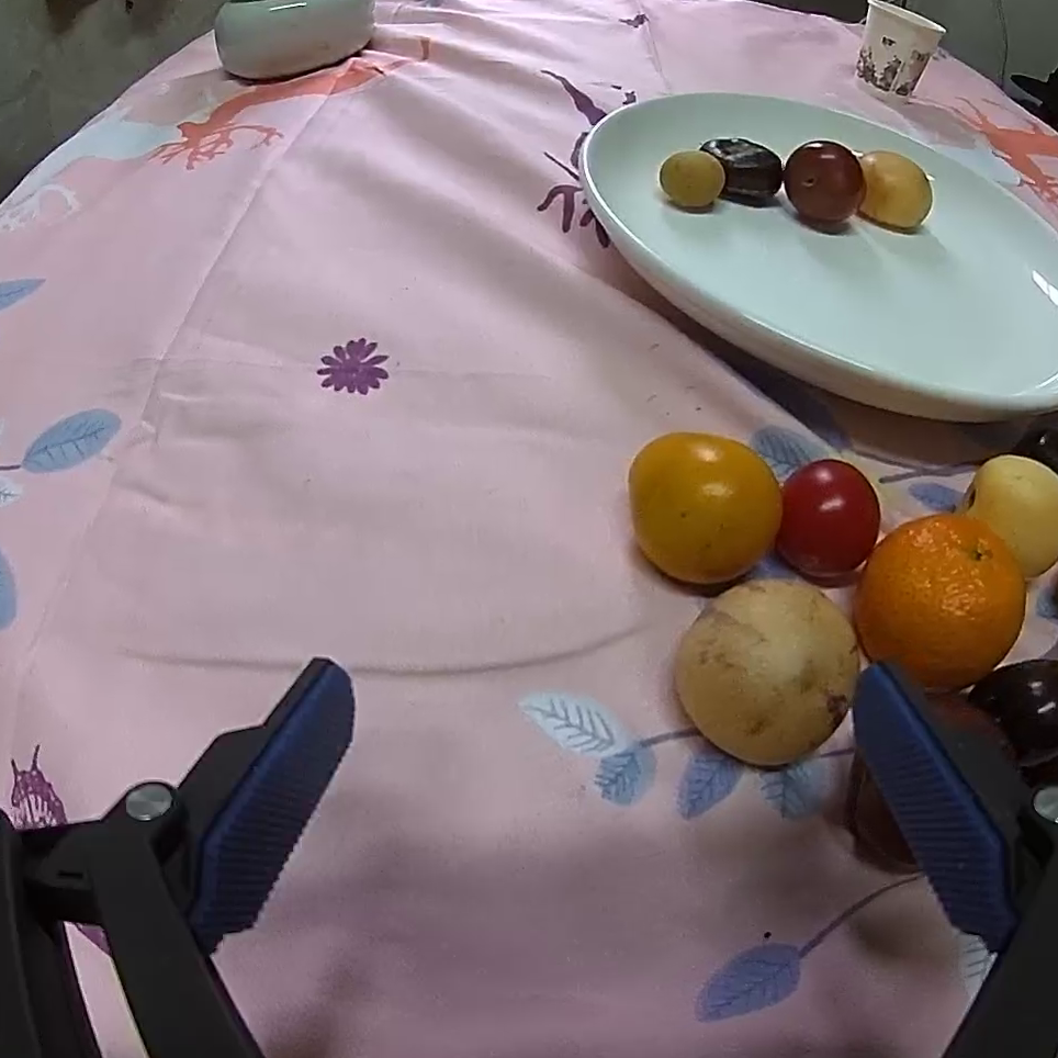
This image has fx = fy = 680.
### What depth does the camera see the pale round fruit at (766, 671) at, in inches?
about 5.2in

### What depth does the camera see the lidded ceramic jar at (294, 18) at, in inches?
about 15.3in

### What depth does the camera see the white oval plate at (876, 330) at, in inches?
about 9.8in

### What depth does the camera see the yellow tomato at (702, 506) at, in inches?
about 6.3in

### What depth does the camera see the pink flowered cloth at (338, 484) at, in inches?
about 7.4in

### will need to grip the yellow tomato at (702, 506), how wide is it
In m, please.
about 0.038m

